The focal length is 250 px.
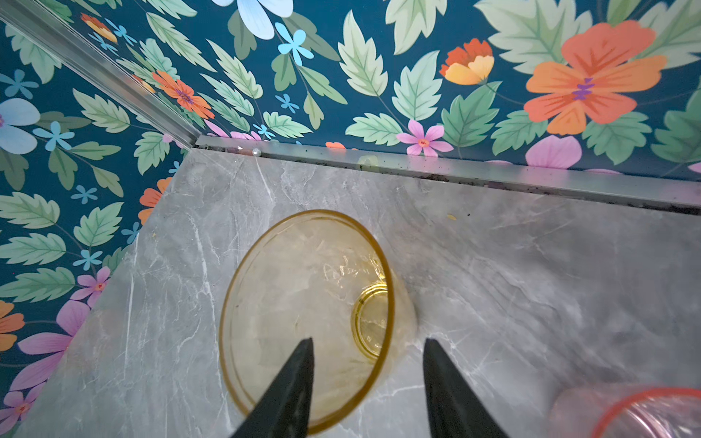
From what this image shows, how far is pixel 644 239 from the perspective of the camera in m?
0.19

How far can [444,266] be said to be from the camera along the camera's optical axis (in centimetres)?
22.7

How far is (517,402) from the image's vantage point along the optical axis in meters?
0.17

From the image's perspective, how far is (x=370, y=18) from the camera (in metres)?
0.19

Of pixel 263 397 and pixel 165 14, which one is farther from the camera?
pixel 165 14

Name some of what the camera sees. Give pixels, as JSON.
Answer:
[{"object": "amber glass", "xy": [303, 288]}]

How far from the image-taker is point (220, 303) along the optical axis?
29.4cm

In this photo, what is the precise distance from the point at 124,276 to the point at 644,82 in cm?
61.3

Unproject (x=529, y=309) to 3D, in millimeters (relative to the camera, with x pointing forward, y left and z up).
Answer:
(193, -128, -72)

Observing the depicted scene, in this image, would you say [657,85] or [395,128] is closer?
[657,85]

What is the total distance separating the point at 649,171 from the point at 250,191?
0.43 m

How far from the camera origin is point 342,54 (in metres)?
0.22

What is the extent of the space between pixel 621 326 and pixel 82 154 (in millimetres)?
686

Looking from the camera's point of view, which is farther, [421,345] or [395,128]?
[395,128]

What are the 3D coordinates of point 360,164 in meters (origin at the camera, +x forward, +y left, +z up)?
(0.325, 0.007, 0.059)

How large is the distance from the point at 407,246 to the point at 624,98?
0.19 m

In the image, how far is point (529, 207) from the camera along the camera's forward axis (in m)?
0.22

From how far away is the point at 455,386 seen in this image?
0.07 m
